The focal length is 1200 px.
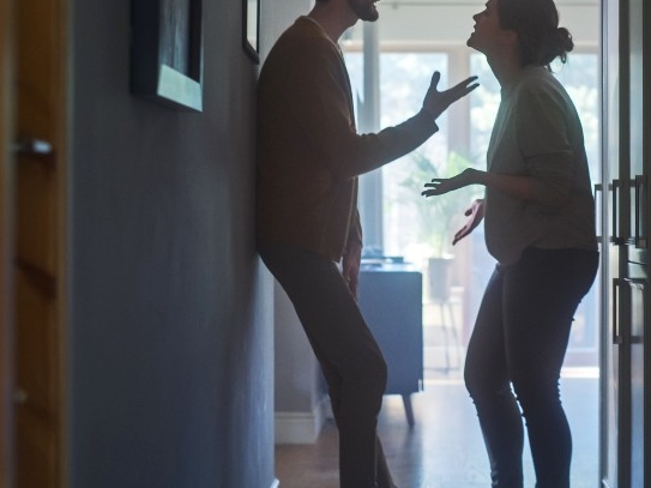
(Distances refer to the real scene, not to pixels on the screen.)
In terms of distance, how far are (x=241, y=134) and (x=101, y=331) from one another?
147cm

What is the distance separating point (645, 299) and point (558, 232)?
0.41 m

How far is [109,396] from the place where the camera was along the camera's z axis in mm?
1822

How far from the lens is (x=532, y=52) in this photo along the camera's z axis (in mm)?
3440

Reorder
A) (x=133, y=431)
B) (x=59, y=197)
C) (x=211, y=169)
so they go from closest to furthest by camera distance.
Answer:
1. (x=59, y=197)
2. (x=133, y=431)
3. (x=211, y=169)

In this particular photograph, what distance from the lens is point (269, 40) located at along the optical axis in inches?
157

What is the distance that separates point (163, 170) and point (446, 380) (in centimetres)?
557

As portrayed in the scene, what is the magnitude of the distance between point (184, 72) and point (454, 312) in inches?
267

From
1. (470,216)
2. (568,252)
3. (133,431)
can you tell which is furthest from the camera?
(470,216)

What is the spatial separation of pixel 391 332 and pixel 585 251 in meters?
2.46

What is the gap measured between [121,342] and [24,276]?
0.51 meters

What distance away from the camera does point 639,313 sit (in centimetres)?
299

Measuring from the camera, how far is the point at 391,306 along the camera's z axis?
5625mm

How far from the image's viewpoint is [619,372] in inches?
129

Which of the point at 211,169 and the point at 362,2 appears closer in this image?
the point at 211,169

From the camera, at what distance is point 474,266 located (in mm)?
8787

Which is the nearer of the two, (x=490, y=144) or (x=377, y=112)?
(x=490, y=144)

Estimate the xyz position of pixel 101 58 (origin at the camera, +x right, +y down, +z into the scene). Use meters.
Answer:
(-0.32, -0.27, 1.75)

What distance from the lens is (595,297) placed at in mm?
8675

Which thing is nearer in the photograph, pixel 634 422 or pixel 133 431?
pixel 133 431

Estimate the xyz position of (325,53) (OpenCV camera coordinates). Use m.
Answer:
(0.00, -0.52, 3.27)

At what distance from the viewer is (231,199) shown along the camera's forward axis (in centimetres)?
300

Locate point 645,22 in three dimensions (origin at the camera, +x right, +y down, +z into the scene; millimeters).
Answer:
(780, -542, 2848)
